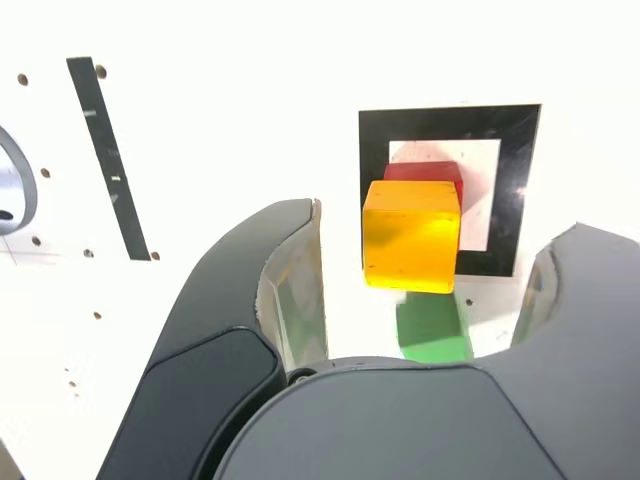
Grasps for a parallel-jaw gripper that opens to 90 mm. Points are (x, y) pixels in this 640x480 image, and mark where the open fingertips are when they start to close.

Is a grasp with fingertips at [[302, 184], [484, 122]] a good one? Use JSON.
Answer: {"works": false, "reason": "slips"}

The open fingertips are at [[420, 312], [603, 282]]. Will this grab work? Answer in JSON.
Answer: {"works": false, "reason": "misses"}

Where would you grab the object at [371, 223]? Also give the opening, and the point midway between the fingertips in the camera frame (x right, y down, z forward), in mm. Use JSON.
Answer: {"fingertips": [[349, 224], [475, 227]], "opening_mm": 62, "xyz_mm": [47, -8, 198]}

